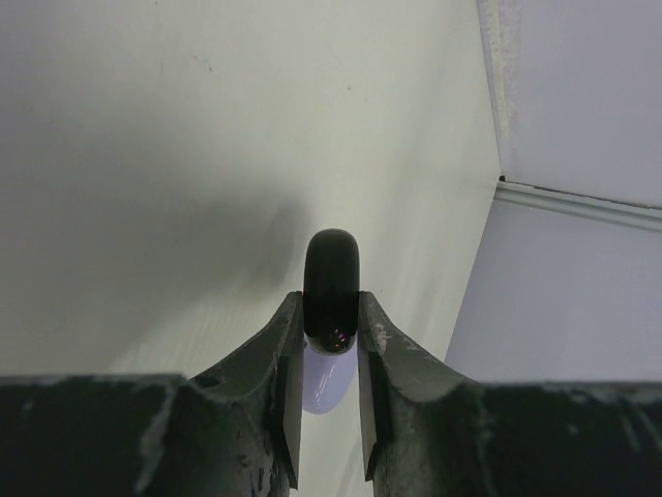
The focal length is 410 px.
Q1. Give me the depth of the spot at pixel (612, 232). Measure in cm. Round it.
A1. 68 centimetres

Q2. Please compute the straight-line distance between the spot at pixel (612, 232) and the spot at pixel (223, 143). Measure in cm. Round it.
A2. 75 centimetres

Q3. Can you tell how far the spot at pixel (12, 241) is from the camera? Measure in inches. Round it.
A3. 3 inches

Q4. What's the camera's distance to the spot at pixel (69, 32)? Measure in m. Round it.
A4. 0.08 metres

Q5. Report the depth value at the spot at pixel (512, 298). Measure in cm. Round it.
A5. 73 centimetres

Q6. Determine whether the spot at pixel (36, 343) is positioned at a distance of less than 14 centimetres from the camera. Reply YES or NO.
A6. YES

